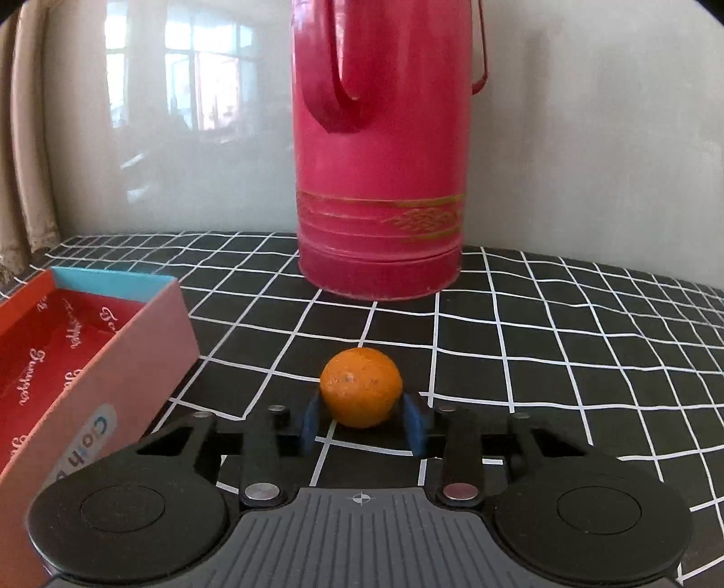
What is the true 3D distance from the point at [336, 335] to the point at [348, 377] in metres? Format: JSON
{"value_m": 0.079}
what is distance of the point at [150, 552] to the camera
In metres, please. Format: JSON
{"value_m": 0.034}
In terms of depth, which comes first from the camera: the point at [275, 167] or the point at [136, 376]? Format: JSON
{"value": "point at [136, 376]"}
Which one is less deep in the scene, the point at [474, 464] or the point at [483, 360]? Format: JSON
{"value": "point at [474, 464]"}
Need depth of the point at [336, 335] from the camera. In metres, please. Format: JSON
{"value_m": 0.223}
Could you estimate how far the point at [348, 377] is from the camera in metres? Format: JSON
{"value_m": 0.145}
